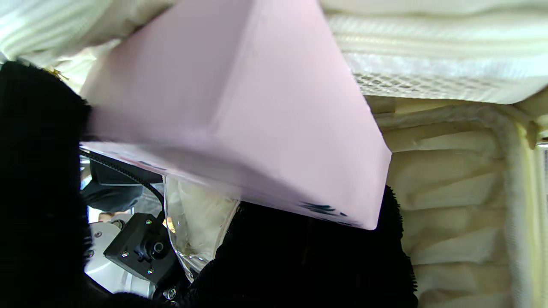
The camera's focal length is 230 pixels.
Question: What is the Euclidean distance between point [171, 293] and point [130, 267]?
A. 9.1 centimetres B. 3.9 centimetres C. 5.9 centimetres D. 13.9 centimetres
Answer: B

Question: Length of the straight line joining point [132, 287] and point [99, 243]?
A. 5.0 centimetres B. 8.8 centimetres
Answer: A

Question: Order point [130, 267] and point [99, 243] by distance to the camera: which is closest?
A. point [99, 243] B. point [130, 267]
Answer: B

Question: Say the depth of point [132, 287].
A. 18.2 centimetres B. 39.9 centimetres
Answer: A

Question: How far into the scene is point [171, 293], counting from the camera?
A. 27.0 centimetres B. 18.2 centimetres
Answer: B

